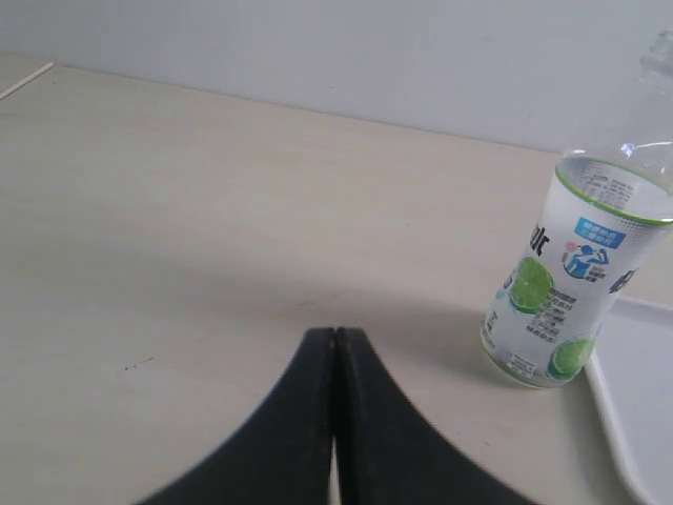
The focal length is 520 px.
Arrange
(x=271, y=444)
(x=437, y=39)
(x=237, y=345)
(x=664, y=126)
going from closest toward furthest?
1. (x=271, y=444)
2. (x=664, y=126)
3. (x=237, y=345)
4. (x=437, y=39)

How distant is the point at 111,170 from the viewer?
1.611 feet

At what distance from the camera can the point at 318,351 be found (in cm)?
10.1

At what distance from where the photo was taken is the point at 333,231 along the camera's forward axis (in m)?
0.465

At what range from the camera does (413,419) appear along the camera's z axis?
0.077 m

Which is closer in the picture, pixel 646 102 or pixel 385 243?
pixel 646 102

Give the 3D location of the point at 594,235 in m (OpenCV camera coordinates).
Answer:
(0.142, 0.003, 0.285)

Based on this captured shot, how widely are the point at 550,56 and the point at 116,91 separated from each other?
0.517 m

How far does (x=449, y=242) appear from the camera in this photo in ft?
1.569

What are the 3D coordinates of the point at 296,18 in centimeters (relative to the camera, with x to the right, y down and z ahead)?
(-4.5, -24.5, 60.6)

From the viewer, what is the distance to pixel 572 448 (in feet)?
1.050

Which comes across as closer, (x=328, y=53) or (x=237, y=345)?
(x=237, y=345)

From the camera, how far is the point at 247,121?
0.622 m

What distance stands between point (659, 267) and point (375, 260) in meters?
0.276

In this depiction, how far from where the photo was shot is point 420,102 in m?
0.657

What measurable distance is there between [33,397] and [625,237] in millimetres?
339

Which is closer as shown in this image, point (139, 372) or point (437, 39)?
point (139, 372)

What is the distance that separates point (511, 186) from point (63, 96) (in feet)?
1.713

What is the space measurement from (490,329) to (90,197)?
34.7 cm

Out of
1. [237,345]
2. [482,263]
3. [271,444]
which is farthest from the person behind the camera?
[482,263]

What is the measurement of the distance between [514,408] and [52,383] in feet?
0.931

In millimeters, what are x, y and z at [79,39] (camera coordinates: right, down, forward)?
(-315, -234, 646)

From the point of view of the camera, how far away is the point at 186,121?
1.953 ft
